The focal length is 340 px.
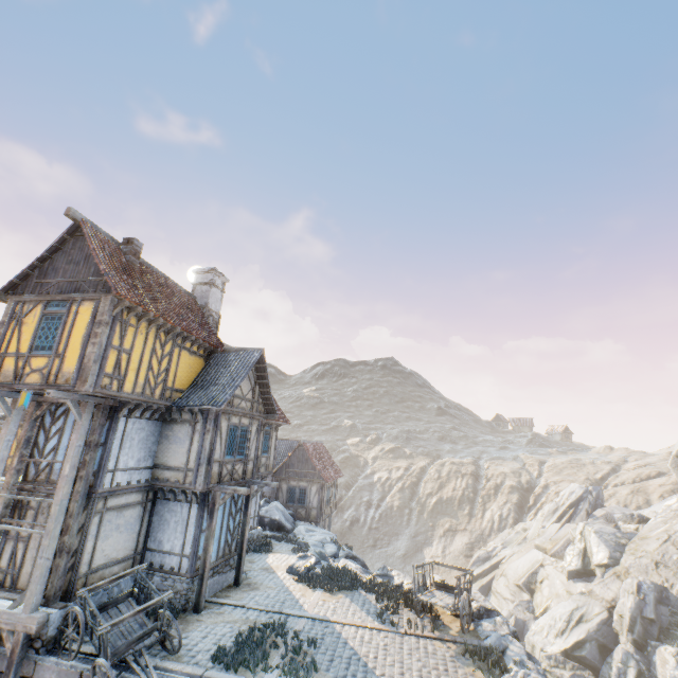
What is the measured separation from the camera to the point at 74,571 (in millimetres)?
10195

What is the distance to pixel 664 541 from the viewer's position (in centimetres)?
2509

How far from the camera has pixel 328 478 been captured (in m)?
27.8

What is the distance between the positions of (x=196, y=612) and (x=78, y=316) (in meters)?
10.8

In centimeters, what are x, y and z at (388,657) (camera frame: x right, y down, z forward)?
(146, 943, 1005)

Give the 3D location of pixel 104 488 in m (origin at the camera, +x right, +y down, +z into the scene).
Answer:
(-7.68, 4.91, 11.10)

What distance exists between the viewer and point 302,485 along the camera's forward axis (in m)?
27.5

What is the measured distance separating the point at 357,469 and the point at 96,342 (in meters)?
60.7

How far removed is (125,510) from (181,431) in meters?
3.08

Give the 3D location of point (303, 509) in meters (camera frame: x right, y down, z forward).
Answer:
(-2.82, 13.49, 26.89)

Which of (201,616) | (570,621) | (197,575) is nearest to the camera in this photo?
(201,616)

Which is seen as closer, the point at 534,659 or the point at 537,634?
the point at 534,659

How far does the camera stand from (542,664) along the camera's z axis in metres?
22.0

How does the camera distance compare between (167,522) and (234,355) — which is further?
(234,355)

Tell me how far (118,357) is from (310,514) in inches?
832

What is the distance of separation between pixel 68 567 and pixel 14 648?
1864 mm

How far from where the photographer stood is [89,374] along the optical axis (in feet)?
32.8

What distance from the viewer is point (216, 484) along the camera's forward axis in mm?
13297

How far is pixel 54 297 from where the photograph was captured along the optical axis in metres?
11.1

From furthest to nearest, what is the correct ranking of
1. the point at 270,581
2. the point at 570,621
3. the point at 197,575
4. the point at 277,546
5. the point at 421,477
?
1. the point at 421,477
2. the point at 570,621
3. the point at 277,546
4. the point at 270,581
5. the point at 197,575

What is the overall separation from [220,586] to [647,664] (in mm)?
25940

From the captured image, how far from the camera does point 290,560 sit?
57.9ft

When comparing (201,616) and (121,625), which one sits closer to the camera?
(121,625)
